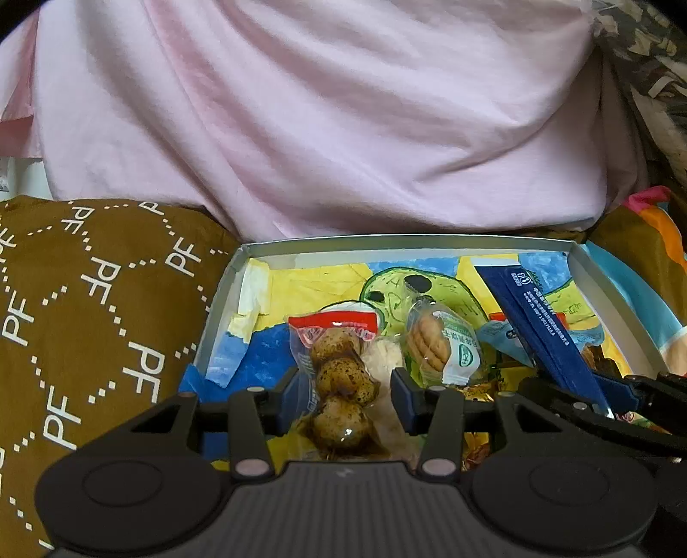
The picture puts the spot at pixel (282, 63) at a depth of 0.241 meters.
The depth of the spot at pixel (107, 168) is 0.231 meters.
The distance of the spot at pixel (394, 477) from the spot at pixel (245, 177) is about 0.275 meters.
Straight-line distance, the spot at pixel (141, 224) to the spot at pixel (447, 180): 0.288 meters.
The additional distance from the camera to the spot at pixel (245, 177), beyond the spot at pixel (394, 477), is 0.209 meters.
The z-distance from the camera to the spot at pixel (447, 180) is 0.298 meters.
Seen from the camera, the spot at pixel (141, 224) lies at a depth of 0.214 meters.
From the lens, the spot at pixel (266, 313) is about 0.260 meters away.
